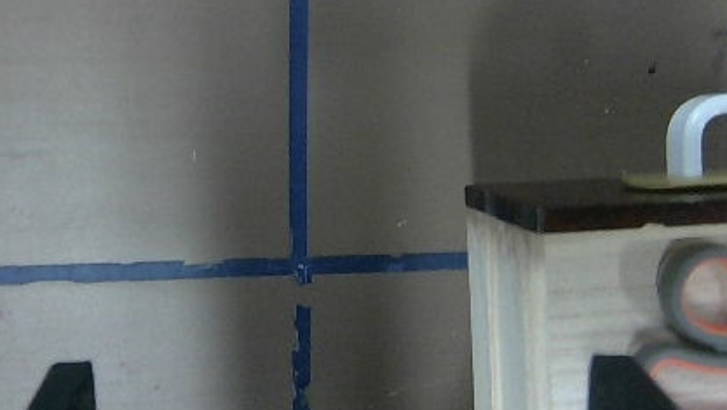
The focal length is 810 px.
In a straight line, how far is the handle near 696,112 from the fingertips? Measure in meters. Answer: 0.217 meters
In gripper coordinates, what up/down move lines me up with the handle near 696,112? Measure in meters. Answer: 0.032 meters up
